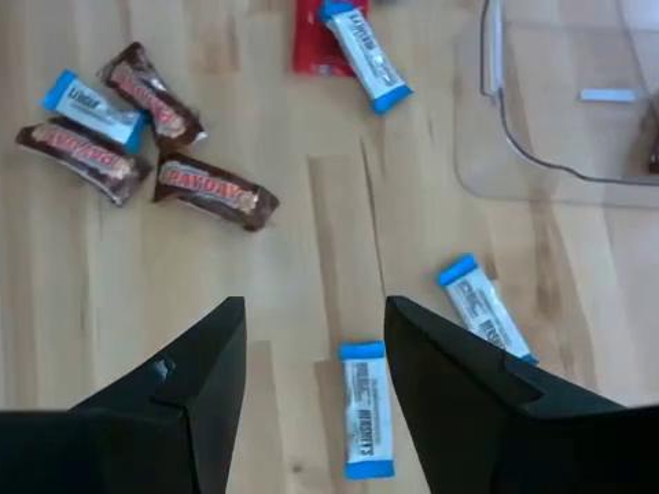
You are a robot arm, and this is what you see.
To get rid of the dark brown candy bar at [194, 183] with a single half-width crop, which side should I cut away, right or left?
left

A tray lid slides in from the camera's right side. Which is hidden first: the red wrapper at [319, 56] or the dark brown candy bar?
the red wrapper

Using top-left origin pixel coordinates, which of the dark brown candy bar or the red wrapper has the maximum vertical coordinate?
the dark brown candy bar

